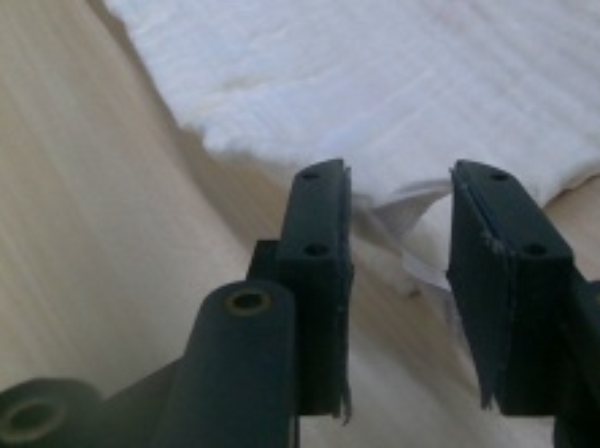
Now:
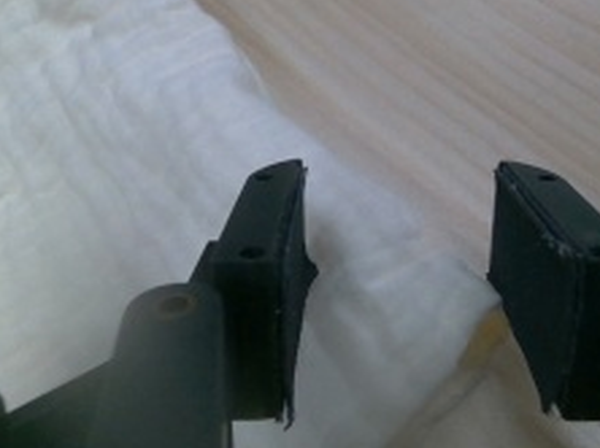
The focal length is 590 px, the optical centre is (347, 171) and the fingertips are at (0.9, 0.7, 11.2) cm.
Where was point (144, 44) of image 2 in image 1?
out of view
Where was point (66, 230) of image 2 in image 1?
out of view
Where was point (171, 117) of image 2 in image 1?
out of view
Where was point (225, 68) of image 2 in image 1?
out of view
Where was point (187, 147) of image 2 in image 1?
out of view
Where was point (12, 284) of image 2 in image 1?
[354, 25]
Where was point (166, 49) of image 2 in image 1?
out of view
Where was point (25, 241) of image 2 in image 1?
[355, 3]
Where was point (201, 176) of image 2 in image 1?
out of view
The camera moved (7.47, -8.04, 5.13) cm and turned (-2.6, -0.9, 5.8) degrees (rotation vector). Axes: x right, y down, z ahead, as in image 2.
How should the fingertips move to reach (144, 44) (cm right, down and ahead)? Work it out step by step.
In image 1: out of view, so can't triangulate
Depth by eye ≈ 15.1 cm
Right of the camera = (x - centre x) · depth / focal length = (144 - 347) · 15.1 / 590 = -5.2 cm
Down from the camera = (y - centre y) · depth / focal length = (44 - 171) · 15.1 / 590 = -3.3 cm
Offset = (right, down, depth) - fingertips = (-5.2, -3.3, 15.1) - (0.9, 0.7, 11.2) = (-6.1, -4.0, 3.9) cm
Between the fingers? no
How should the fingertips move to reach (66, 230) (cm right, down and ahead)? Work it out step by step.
In image 1: out of view, so can't triangulate
Depth by eye ≈ 13.8 cm
Right of the camera = (x - centre x) · depth / focal length = (66 - 347) · 13.8 / 590 = -6.6 cm
Down from the camera = (y - centre y) · depth / focal length = (230 - 171) · 13.8 / 590 = 1.4 cm
Offset = (right, down, depth) - fingertips = (-6.6, 1.4, 13.8) - (0.9, 0.7, 11.2) = (-7.5, 0.7, 2.6) cm
Between the fingers? no
